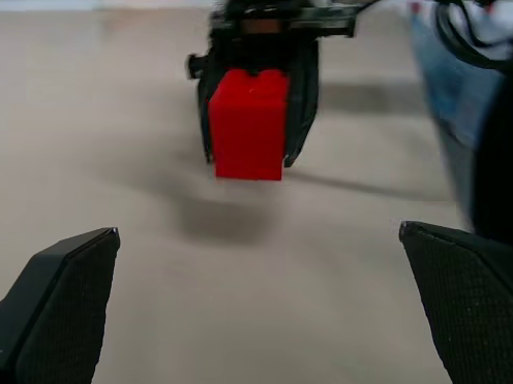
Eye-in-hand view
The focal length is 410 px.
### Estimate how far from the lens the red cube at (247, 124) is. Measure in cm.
Approx. 18.4 centimeters.

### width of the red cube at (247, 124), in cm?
Approx. 3.4 centimeters.

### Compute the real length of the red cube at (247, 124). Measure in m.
Approx. 0.051 meters.

